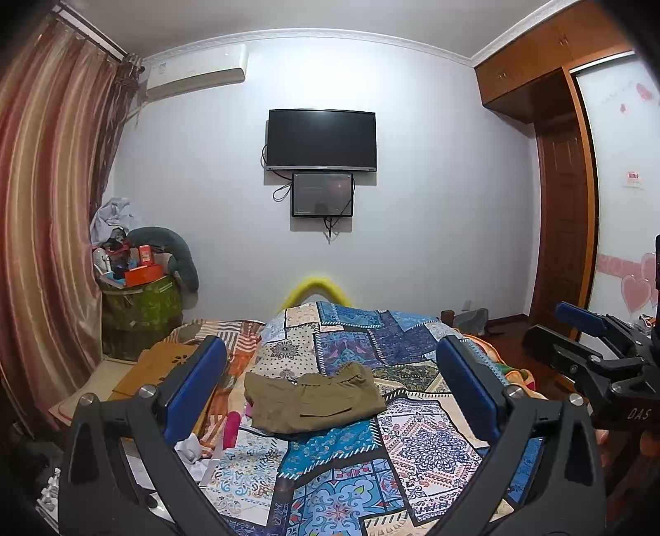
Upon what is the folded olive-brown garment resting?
The garment is resting on the patchwork bedspread.
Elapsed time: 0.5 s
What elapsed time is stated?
The stated elapsed time is 0.5 s.
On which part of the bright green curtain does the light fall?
The curtain is not green; it is striped in reddish-brown and beige.
Pixel (285, 156) or the cluttered green bin at (140, 305): which one is nearer the camera?
cluttered green bin at (140, 305)
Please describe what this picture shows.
The picture shows a bedroom in which two dark grippers with blue pads extend over a bed that has a patterned cover and a folded garment on it, facing a pale wall with a mounted screen.
